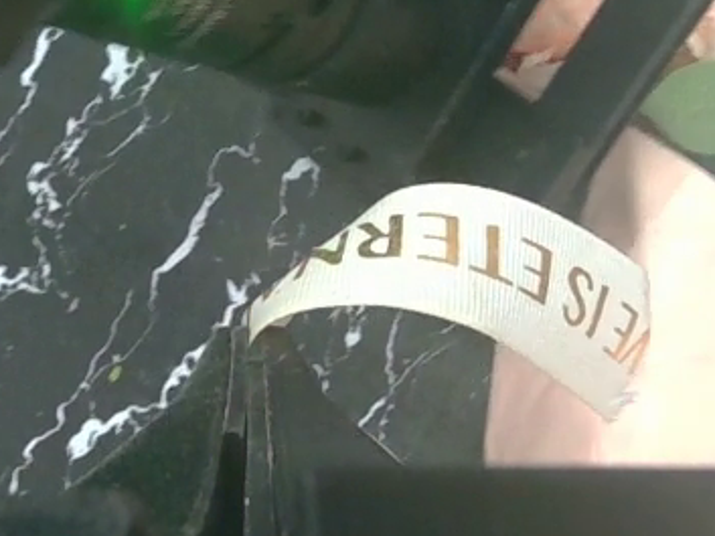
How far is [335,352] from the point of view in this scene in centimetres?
36.6

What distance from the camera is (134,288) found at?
40.2 centimetres

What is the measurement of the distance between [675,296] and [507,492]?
9.89 inches

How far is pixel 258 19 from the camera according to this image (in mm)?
178

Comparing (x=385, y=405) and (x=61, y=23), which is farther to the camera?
(x=385, y=405)

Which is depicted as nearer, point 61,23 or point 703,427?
point 61,23

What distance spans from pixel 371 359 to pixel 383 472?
327mm

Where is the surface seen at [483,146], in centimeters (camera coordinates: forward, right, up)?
(24.0, 3.3, 3.3)

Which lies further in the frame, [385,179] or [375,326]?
[375,326]

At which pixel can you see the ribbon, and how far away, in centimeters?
[477,274], 13.0 centimeters

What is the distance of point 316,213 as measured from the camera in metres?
0.385

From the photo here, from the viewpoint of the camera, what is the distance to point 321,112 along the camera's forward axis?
0.824 ft

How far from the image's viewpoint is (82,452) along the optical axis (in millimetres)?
387

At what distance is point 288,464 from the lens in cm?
8.4

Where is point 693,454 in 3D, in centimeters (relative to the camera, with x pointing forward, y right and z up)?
(27.1, 9.7, -5.4)

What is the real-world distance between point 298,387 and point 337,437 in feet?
0.060

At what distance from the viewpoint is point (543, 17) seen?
0.226 m

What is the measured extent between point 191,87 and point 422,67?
0.225 metres
